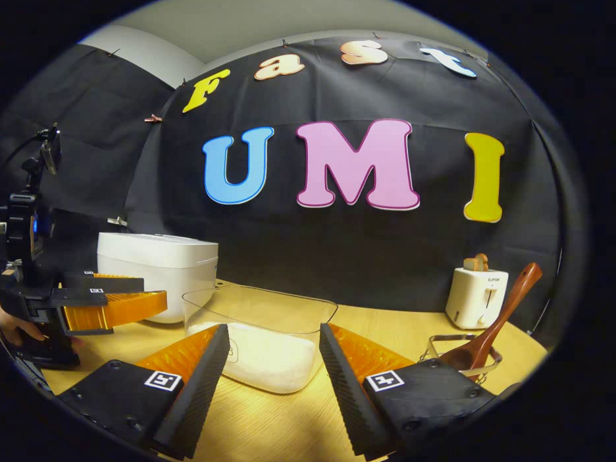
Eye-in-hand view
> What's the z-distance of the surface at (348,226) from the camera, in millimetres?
602
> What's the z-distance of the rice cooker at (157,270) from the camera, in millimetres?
297
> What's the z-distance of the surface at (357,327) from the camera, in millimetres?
457
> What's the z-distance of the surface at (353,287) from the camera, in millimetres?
619
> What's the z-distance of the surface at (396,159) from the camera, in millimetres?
536
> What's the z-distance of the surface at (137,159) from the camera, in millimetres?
784
